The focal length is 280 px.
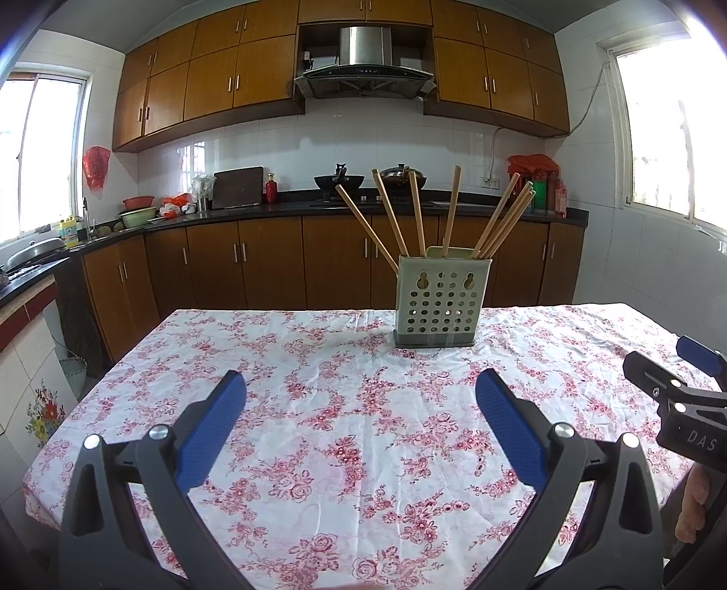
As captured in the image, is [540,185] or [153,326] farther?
[540,185]

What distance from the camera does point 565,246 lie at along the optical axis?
60.23 inches

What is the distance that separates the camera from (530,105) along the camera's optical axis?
4.468ft

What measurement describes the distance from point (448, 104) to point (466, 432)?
1884 millimetres

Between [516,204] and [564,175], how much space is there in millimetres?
2095

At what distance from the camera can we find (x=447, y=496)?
18.3 centimetres

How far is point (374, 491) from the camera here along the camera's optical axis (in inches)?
7.63

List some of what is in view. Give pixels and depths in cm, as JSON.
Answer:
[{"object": "dark counter", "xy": [272, 213], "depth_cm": 144.3}, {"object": "pale green perforated utensil holder", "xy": [442, 300], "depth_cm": 38.6}]

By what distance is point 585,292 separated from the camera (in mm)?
1536

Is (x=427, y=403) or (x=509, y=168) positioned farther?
(x=509, y=168)

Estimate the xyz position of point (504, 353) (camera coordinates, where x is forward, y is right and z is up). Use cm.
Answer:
(39.0, 22.3, -9.0)

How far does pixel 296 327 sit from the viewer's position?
1.546 ft

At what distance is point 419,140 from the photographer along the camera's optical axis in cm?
181.3

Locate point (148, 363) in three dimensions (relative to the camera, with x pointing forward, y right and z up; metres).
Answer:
(0.335, -0.335, -0.107)

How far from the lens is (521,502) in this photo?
162mm

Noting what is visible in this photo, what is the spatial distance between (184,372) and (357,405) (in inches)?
9.88

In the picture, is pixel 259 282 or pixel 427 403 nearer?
pixel 427 403

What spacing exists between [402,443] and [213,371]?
268mm
